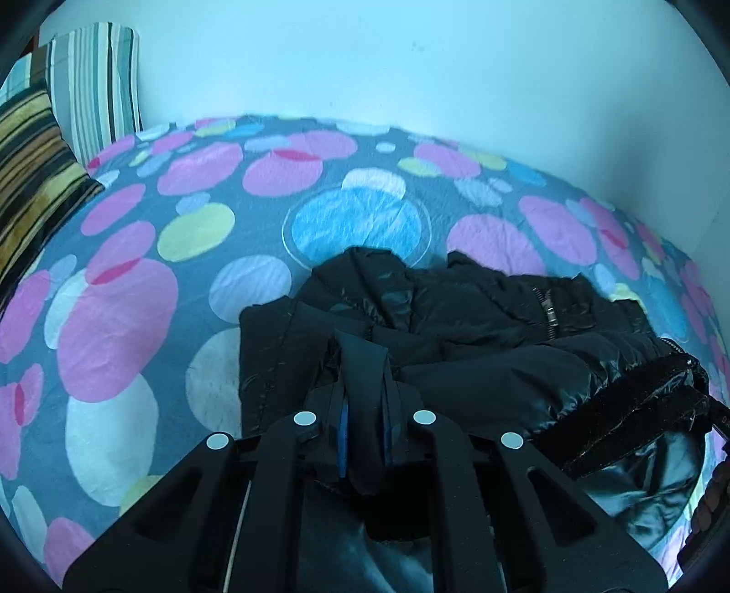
Operator: Does the surface at <176, 435> fall at a range of less than 0.07 m from the camera? Answer yes or no.
Robot: no
Operator: Check whether the distance from the camera to the surface at <334, 236> exceeds 0.4 m. Answer yes or no.
Robot: no
Operator: From this vantage point, how far off is the surface at <292, 132> in m? Reply in plain English.
Robot: Depth: 0.461 m.
Operator: how far is the surface at <172, 157> from the surface at <256, 107> in real life
Measure in m. Reply in plain English.
Robot: Around 0.244 m.
Operator: Report the depth value at the surface at <566, 130>. Measure in m. Reply in plain English.
Robot: 0.417 m from the camera.
Operator: please estimate depth for the surface at <256, 107>
Measure in m. Reply in plain English.
Robot: 0.523 m.
Operator: Let me know the depth of the surface at <172, 157>. Measure in m. Reply in plain English.
Robot: Roughly 0.401 m.
